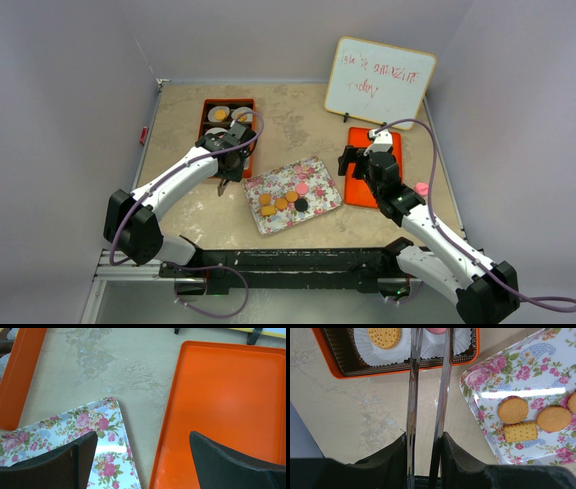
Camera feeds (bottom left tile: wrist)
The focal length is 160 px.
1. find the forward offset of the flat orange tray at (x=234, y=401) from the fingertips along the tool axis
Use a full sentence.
In the gripper's forward direction, the gap from the tips to the flat orange tray at (x=234, y=401) measures 12.6 cm.
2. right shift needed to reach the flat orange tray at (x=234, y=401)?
Yes
